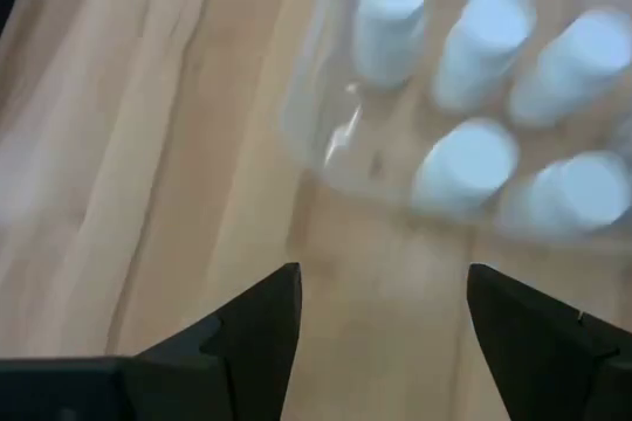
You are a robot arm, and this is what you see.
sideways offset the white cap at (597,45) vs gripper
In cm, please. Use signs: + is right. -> 11.8
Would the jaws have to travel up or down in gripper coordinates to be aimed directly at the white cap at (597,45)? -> up
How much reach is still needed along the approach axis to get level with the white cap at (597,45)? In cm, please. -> 11.9
